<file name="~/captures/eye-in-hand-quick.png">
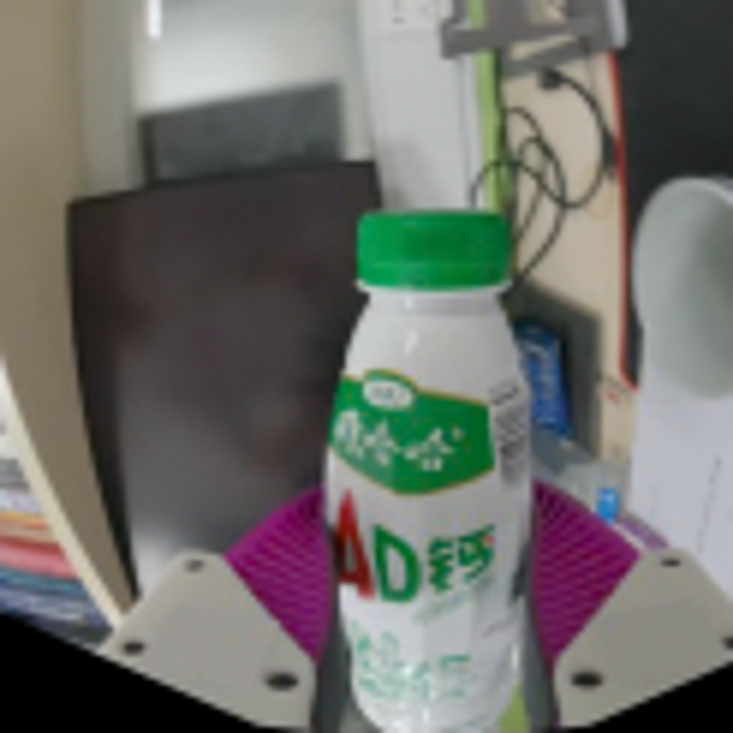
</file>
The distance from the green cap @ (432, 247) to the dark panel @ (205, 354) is 409 mm.
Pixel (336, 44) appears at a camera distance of 480 mm.
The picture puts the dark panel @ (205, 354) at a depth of 474 mm.
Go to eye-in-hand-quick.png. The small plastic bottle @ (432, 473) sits 102 mm from the camera.
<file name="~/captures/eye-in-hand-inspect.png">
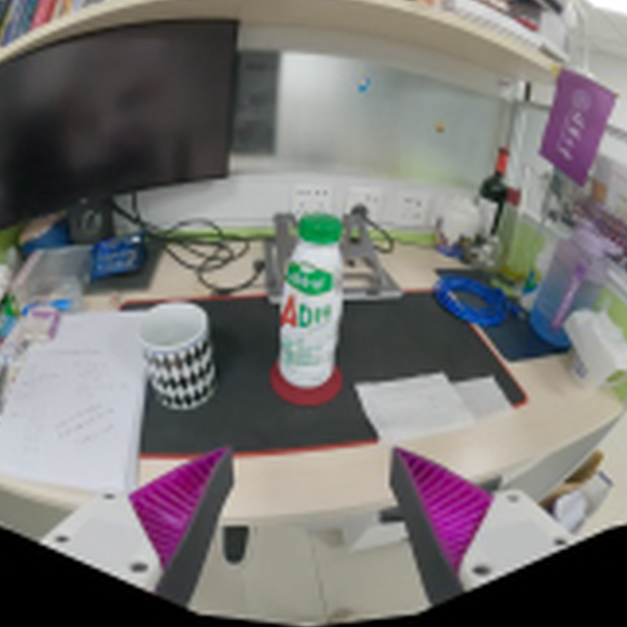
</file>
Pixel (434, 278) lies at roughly 674 mm from the camera.
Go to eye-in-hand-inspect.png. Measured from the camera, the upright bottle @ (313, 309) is 341 mm away.
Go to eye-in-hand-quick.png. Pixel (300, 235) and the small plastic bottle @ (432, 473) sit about 406 mm from each other.
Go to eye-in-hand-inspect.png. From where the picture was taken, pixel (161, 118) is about 472 mm away.
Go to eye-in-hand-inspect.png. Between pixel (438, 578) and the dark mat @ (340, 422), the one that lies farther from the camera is the dark mat @ (340, 422).
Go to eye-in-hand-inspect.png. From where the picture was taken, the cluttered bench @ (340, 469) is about 320 mm away.
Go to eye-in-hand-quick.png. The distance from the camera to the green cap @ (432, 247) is 100 mm.
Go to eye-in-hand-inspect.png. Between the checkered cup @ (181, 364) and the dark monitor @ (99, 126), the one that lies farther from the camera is the dark monitor.
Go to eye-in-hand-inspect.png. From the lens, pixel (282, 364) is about 407 mm away.
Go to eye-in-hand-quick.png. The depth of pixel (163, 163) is 510 mm.
